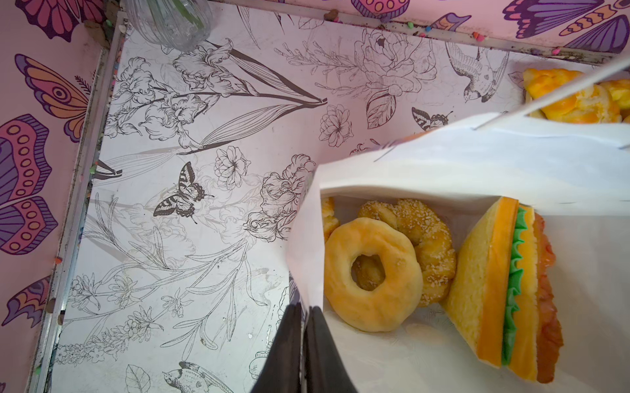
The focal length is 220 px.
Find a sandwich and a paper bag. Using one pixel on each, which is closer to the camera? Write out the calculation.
Sandwich: at (499, 307), depth ~ 18.4 cm
Paper bag: at (561, 167), depth ~ 15.0 cm
Comparison: 15.0 < 18.4
Closer: paper bag
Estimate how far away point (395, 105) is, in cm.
36.2
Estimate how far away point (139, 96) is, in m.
0.347
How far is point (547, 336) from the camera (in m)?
0.165
